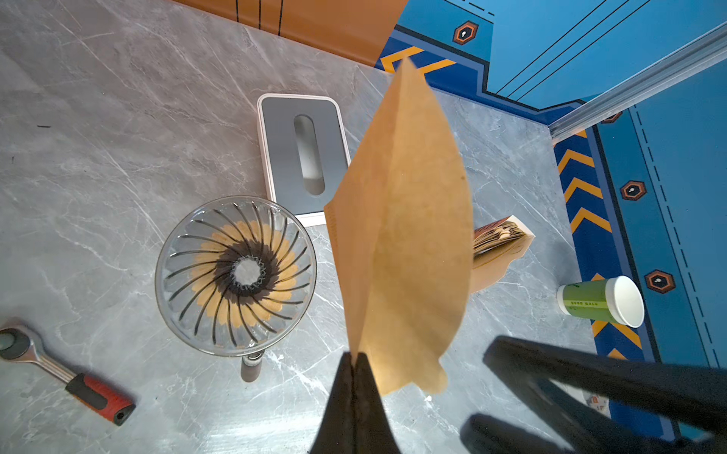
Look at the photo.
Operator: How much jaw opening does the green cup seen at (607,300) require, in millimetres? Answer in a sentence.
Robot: My estimate is 77 millimetres.
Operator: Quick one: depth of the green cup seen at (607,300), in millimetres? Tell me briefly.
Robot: Maybe 483 millimetres.
